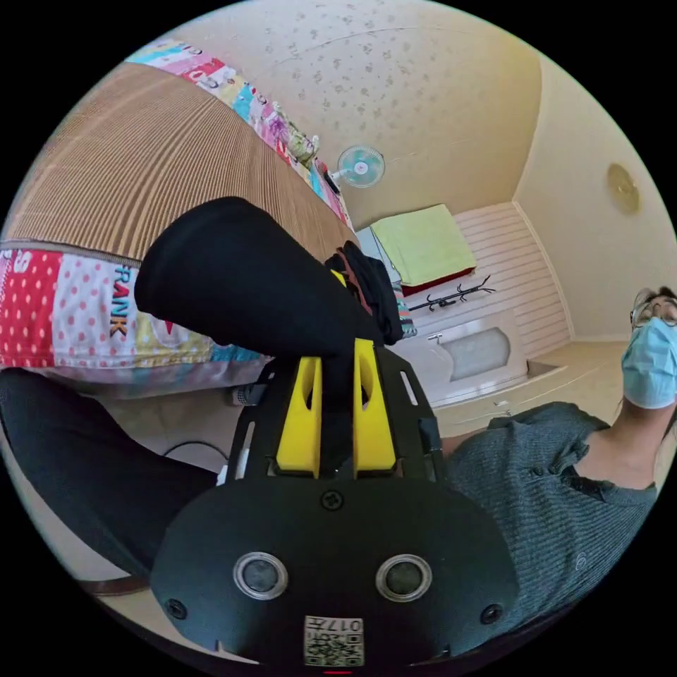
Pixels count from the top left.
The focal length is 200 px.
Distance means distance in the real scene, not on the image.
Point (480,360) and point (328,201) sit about 2.36 m from each other.
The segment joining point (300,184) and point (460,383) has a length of 2.54 m.
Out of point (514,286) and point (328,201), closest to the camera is point (328,201).
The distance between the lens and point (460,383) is 2.21 m.
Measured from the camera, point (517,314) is 1.90 m away.
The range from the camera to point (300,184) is 0.73 m.
